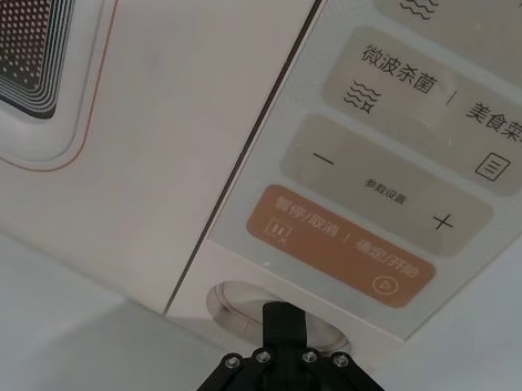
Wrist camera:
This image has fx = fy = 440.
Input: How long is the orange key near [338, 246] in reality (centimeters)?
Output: approximately 5.9 centimeters
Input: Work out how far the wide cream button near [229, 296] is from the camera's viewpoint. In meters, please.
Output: approximately 0.164 meters
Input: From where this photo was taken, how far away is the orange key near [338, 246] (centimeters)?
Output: approximately 13.9 centimeters
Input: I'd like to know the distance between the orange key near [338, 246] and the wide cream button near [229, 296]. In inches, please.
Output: approximately 2.0 inches
